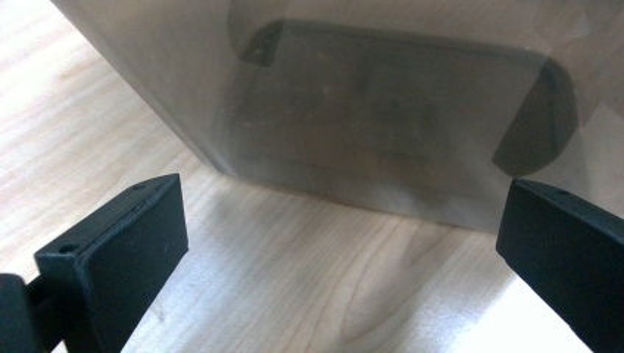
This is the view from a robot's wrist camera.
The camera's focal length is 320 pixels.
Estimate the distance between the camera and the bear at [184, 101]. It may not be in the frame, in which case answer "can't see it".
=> can't see it
